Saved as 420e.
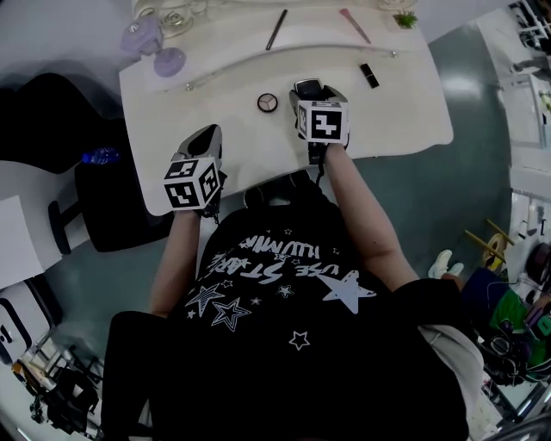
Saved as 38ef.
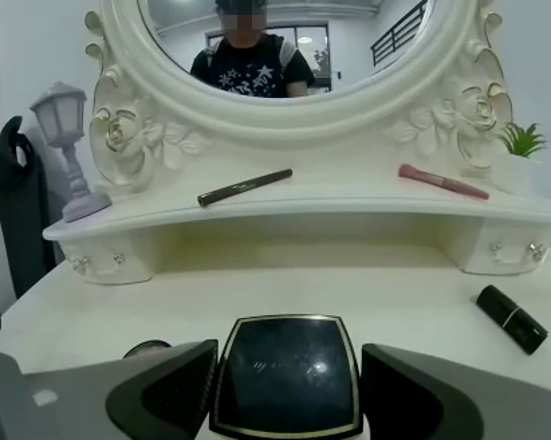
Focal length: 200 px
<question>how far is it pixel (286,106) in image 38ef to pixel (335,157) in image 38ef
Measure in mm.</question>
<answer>88</answer>
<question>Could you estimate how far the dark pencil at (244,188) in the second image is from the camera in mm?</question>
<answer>201</answer>
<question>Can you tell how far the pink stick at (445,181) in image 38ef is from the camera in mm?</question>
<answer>167</answer>
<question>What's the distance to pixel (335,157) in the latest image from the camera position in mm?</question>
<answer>253</answer>
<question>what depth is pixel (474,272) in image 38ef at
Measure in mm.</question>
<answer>163</answer>
